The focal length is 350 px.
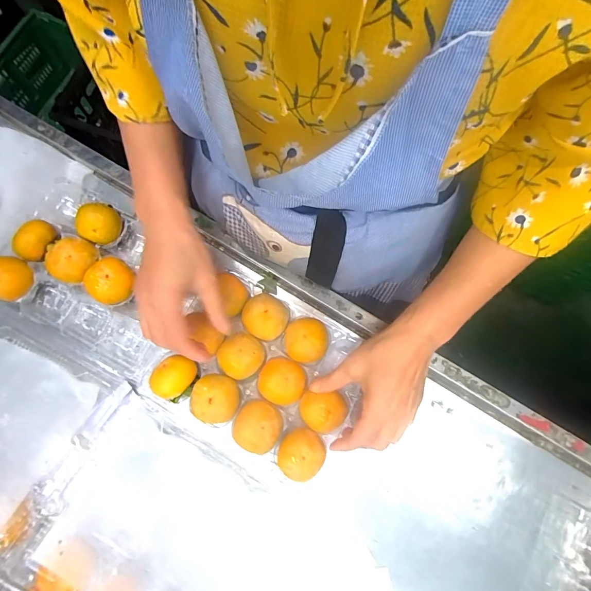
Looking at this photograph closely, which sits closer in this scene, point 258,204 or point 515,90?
point 515,90

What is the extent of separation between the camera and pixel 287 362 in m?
0.385

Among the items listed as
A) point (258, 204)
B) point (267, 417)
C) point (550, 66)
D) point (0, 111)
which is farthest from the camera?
point (0, 111)

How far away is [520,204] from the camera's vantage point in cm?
28.9

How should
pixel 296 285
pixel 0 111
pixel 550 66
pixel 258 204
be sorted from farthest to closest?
pixel 0 111 > pixel 296 285 > pixel 258 204 > pixel 550 66

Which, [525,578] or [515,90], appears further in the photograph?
[525,578]

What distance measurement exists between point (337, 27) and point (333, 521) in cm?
43.4

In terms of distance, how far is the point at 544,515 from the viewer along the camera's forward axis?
1.292 ft

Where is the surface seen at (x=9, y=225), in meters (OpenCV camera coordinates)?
(-0.345, -0.085, 0.428)

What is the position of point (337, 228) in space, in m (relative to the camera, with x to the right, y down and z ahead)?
(0.039, -0.061, 0.326)

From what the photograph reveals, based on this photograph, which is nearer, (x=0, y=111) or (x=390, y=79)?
(x=390, y=79)

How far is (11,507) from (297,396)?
281 mm

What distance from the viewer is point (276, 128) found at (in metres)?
0.252

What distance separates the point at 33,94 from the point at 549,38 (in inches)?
57.20

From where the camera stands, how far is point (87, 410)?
15.22 inches

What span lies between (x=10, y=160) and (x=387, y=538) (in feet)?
2.084

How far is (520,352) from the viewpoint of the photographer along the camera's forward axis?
1.312m

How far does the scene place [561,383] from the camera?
125.7cm

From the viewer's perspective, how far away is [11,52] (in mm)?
1026

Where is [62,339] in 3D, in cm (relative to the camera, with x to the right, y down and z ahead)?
(-27.4, 5.2, 41.7)

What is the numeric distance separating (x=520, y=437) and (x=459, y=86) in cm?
39.6

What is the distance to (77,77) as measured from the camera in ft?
2.595

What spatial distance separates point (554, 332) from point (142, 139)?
148.3 cm
